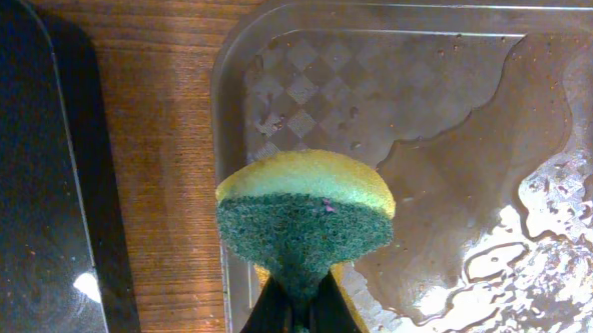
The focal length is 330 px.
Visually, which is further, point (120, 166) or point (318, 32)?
point (120, 166)

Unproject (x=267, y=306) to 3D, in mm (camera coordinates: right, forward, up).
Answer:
(-6, 68, -29)

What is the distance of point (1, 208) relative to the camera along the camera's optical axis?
0.191 metres

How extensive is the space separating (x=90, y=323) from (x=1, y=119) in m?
0.136

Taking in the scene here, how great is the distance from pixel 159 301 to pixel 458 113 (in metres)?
0.218

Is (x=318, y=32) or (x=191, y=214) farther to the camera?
(x=191, y=214)

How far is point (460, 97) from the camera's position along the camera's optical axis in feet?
0.577

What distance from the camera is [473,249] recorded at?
20.4cm

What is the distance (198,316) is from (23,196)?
0.417 ft

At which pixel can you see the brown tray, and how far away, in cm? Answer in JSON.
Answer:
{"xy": [525, 232], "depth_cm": 20.0}

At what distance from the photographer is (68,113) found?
137 millimetres

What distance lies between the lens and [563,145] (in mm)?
185

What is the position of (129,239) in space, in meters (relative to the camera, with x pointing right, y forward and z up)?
(-0.102, 0.201, -0.045)

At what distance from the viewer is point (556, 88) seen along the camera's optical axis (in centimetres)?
17.5

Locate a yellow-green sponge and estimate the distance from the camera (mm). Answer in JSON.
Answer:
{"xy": [306, 208], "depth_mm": 74}

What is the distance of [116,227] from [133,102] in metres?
0.071

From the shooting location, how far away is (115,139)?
0.183 m

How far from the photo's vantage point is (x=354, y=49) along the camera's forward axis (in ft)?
0.551
